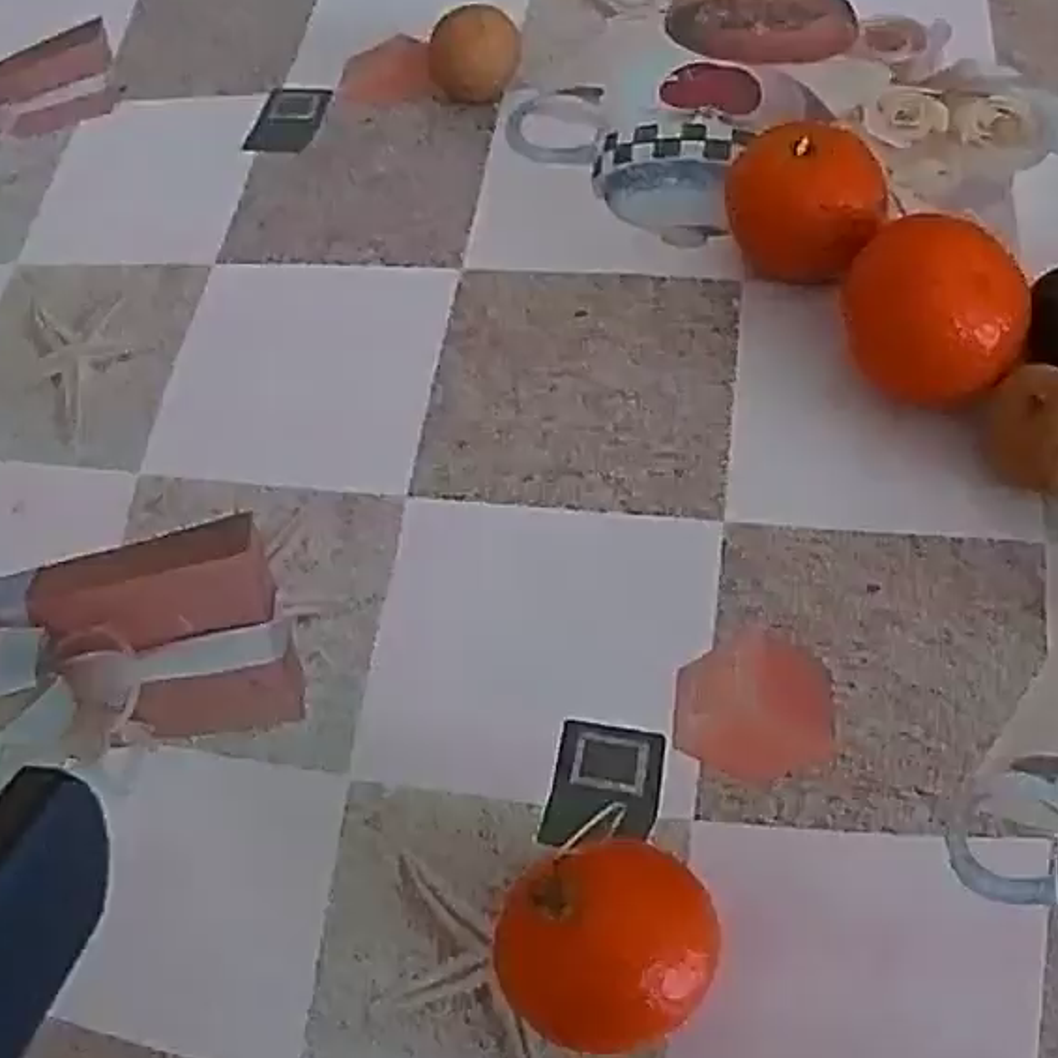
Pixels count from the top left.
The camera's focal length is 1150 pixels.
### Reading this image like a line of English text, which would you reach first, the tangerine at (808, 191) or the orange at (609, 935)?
the orange

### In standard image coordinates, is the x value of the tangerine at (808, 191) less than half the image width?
no

